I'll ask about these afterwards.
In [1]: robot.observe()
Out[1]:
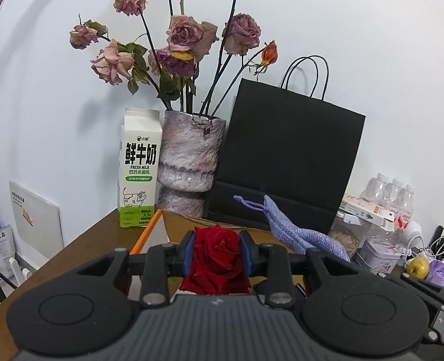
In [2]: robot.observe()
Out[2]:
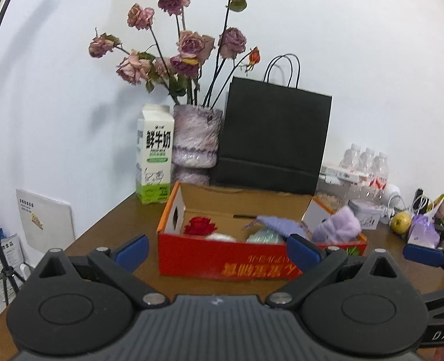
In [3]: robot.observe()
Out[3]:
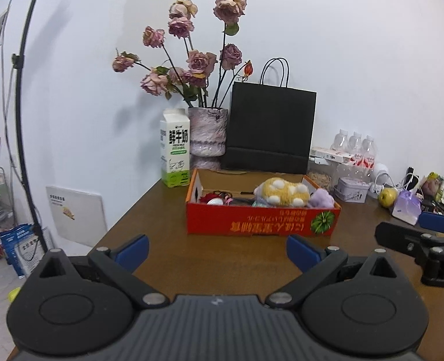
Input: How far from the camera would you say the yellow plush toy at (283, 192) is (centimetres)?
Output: 42.0 cm
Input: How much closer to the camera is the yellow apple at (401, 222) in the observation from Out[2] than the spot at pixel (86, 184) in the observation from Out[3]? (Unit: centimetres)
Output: 40.9 cm
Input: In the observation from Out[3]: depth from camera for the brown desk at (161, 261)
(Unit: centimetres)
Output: 33.6 cm
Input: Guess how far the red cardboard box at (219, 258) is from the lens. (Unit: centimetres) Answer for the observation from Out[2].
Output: 26.3 cm
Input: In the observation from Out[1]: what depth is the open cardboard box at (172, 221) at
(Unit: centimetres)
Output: 37.2 cm
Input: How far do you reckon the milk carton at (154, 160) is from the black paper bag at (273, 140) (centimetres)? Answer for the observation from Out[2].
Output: 28.1 cm
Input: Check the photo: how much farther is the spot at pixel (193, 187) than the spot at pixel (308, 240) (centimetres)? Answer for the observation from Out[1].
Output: 25.8 cm
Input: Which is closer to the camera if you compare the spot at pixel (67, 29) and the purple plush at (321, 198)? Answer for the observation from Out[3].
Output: the purple plush at (321, 198)
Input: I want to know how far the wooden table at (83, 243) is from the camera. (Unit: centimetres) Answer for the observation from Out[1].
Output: 31.2 cm
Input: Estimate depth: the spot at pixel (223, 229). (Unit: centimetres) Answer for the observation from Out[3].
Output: 41.8 cm
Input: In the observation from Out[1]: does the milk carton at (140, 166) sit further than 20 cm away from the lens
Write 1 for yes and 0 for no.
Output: 1
